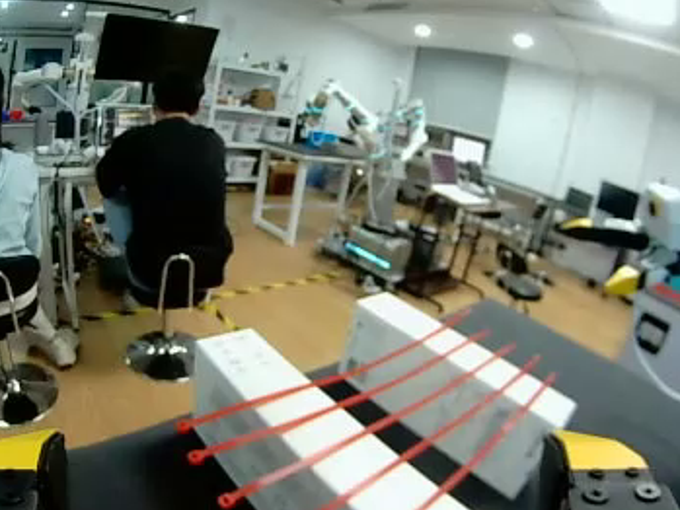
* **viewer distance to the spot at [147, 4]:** 4.4 meters
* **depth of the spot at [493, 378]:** 0.4 meters
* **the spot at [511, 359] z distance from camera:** 0.7 meters
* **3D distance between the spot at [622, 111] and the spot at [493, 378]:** 5.2 meters
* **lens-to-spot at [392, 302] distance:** 0.5 meters
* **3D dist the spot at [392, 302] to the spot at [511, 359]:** 0.3 meters
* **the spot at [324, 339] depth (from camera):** 2.1 meters
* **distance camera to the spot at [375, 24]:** 5.0 meters
